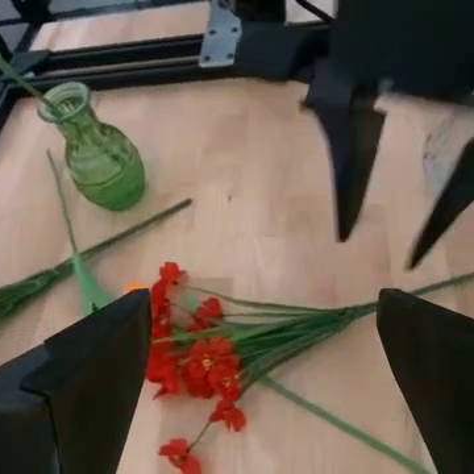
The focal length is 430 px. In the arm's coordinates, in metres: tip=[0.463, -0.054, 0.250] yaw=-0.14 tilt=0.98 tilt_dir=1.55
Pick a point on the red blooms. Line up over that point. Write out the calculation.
Red blooms: at (198, 362)
Going straight down, the gripper lands at: (297, 462)
Offset right in the picture ≈ -0.068 m
Offset up in the picture ≈ 0.064 m
Picture right, in the arm's axes = (cos(yaw), sin(yaw)) = (cos(-0.14), sin(-0.14)) = (0.990, -0.140)
Picture up, in the arm's axes = (-sin(yaw), cos(yaw)) = (0.140, 0.990)
Move = offset right * picture right + offset up * picture up = -0.068 * (0.990, -0.140) + 0.064 * (0.140, 0.990) = (-0.058, 0.073) m
Target = tip + move = (0.463, -0.054) + (-0.058, 0.073) = (0.405, 0.019) m
Length of the move = sqrt((-0.058)^2 + 0.073^2) = 0.093 m
Lined up to begin with (within 0.02 m)? 0.093 >= 0.02, so no
